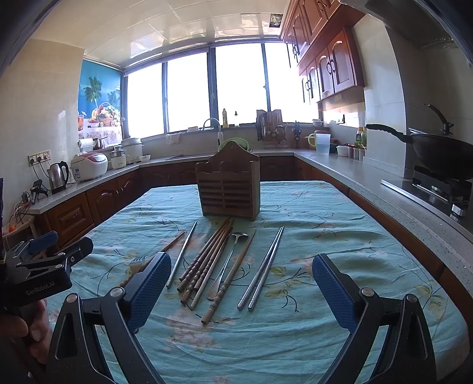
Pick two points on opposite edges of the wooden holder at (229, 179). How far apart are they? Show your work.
True span ≈ 18.2 cm
Opposite edges: (227, 143), (227, 215)
Span in the image = 215 − 143 = 72 px
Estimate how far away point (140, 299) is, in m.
0.066
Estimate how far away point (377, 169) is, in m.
0.693
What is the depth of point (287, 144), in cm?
173.0
